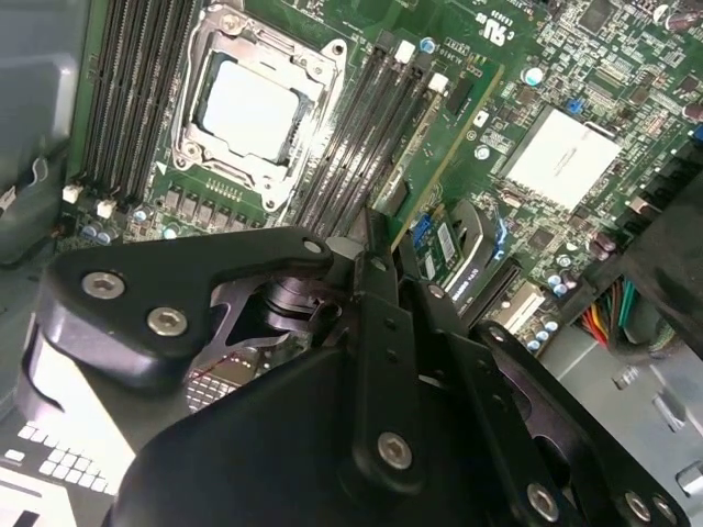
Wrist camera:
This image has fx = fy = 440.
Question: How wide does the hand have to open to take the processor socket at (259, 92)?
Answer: 74 mm

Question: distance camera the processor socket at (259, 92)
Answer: 223 mm

